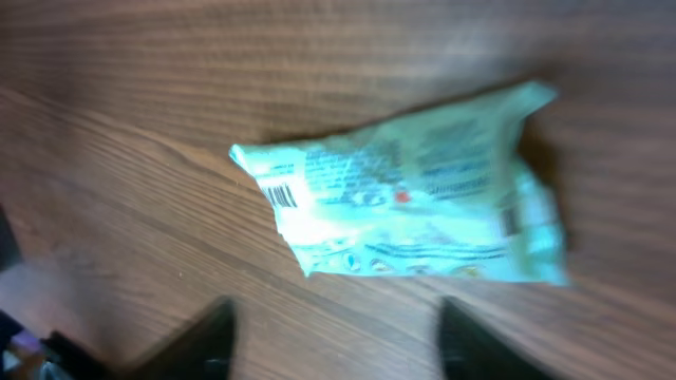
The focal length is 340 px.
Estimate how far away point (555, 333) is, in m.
0.153
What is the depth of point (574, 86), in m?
0.115
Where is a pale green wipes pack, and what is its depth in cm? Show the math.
Location: (409, 196)
Opposite edges: (268, 198), (540, 183)
Span in pixels = sqrt((540 - 268)**2 + (198 - 183)**2) = 272 px
Real span ~ 10.8 cm
Depth = focal length * real span / span in pixels = 340 * 10.8 / 272 = 13.5 cm
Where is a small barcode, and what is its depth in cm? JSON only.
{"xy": [278, 193], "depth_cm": 15.2}
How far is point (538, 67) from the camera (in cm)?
11.8
